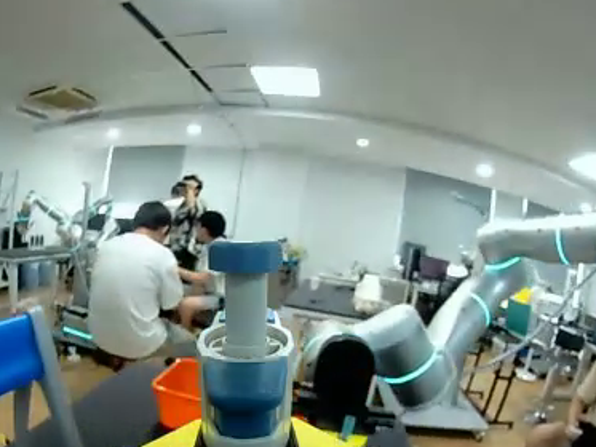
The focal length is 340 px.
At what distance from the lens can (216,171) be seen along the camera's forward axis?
544.1 cm

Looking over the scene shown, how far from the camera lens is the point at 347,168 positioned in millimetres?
5295

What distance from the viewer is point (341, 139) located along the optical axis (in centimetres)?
454.0

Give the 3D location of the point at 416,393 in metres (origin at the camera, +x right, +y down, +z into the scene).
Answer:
(0.203, 0.262, 0.479)

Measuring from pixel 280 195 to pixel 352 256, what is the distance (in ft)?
4.753

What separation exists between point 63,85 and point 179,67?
1.437 metres

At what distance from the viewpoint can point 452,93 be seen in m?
2.709

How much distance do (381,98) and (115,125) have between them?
3542 mm

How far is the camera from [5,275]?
134.69 inches

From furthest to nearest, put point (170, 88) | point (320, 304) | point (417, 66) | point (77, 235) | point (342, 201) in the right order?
point (342, 201) > point (170, 88) > point (77, 235) > point (417, 66) > point (320, 304)

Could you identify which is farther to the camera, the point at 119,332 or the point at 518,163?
the point at 518,163

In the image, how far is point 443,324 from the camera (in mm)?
568

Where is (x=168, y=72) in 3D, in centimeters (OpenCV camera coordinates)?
(-119.3, -157.2, 298.8)

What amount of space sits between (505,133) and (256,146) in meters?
3.638

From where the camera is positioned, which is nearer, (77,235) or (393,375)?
(393,375)

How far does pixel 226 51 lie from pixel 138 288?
2.174 meters

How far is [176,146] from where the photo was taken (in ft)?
18.120

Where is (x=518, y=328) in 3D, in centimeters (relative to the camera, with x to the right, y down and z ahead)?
(171.8, 67.0, 211.1)

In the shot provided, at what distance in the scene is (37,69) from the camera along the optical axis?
7.955ft

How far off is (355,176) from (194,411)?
5032 millimetres

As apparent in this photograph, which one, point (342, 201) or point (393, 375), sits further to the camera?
point (342, 201)

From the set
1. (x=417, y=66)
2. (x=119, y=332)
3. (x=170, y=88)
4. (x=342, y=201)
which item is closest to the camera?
(x=119, y=332)

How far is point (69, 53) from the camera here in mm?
2286
